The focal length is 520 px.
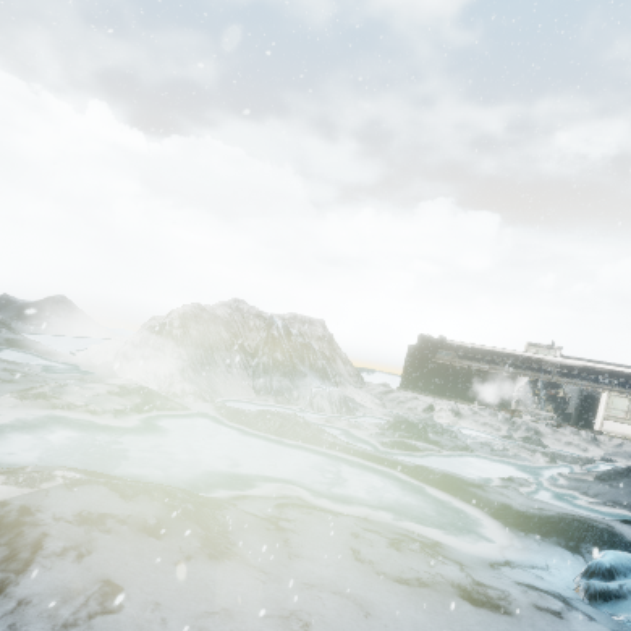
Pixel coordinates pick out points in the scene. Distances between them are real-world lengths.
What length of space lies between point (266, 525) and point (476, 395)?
32610 millimetres

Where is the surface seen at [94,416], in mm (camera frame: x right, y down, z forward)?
(-8833, 4100, 19382)

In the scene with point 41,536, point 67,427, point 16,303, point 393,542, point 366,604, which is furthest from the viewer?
point 16,303

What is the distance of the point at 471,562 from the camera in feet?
40.1

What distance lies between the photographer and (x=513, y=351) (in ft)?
143

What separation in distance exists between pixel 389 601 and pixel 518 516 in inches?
333

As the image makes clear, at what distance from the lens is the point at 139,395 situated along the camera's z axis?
76.0 ft

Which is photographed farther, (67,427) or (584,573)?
(67,427)

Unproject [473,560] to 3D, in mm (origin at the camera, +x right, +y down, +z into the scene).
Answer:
(3702, 5926, 12422)

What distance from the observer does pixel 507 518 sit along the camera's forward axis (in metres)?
16.4

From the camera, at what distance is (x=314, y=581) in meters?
9.55

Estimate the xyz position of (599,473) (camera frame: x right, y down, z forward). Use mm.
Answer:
(12442, 7219, 24289)

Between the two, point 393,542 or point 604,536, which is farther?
point 604,536

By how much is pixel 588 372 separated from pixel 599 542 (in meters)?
28.1

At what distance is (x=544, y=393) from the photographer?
45.6 metres

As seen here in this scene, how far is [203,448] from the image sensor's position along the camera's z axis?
18.8 metres

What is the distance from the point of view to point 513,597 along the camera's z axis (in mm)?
10302

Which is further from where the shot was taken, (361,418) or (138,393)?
(361,418)

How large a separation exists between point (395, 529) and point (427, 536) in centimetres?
105

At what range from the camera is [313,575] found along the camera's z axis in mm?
9840

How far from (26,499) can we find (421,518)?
36.9 ft

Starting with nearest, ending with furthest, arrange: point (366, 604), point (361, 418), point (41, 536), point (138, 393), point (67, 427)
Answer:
point (41, 536)
point (366, 604)
point (67, 427)
point (138, 393)
point (361, 418)

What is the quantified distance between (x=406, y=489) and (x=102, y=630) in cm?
1367
